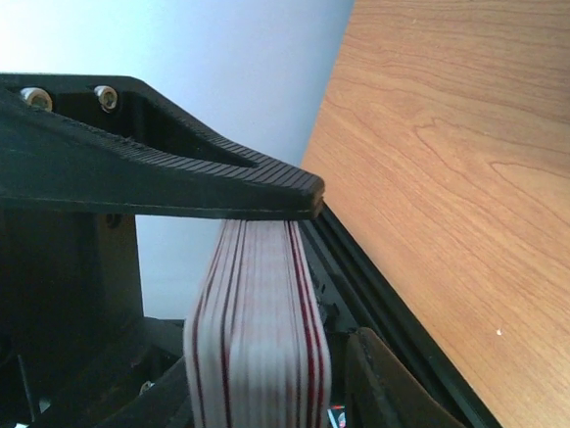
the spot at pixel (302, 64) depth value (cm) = 49.7
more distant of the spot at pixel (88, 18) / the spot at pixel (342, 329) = spot at pixel (88, 18)
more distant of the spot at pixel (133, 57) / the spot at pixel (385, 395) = spot at pixel (133, 57)
